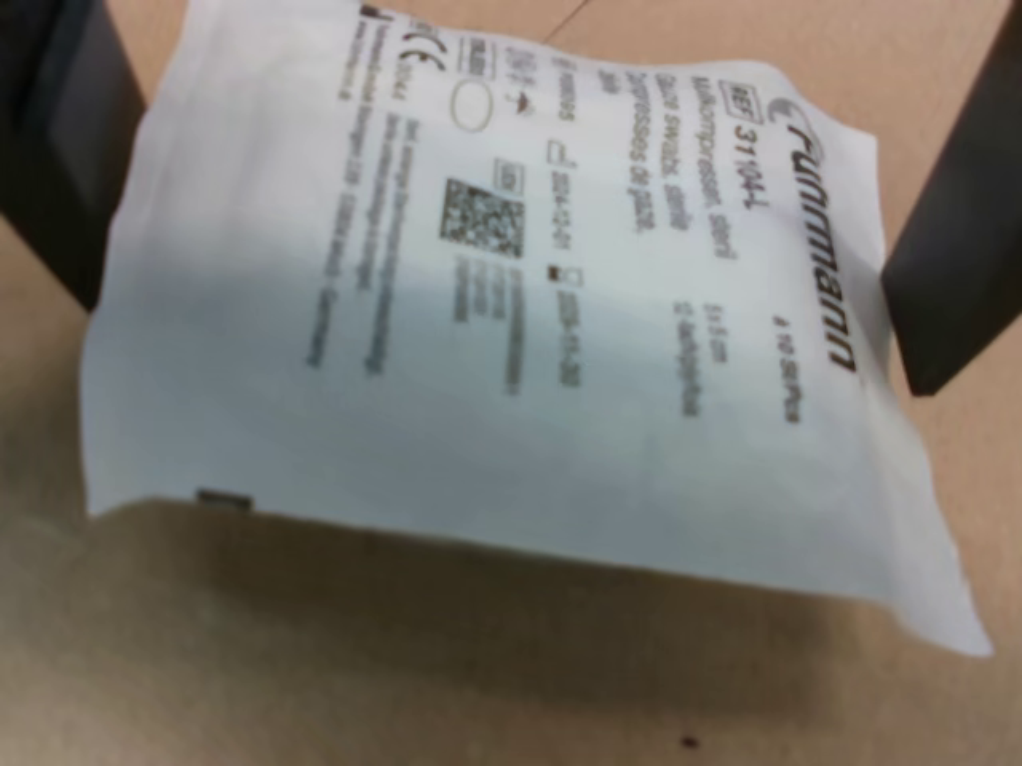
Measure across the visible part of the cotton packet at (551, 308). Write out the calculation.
Actual size ≈ 7.4 cm
Endpoints: (111, 237), (883, 362)
Size in the image = √((883 − 111)² + (362 − 237)²) = 782 px
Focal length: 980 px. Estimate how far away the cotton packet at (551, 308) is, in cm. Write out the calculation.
Distance = focal length × actual size / size in the image = 980 × 7.4 / 782 = 9.3 cm
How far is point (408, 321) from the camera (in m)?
0.085
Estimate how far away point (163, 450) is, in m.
0.078
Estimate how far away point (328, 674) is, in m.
0.100
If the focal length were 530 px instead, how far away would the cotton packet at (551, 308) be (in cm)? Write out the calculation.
Distance = focal length × actual size / size in the image = 530 × 7.4 / 782 = 5.0 cm
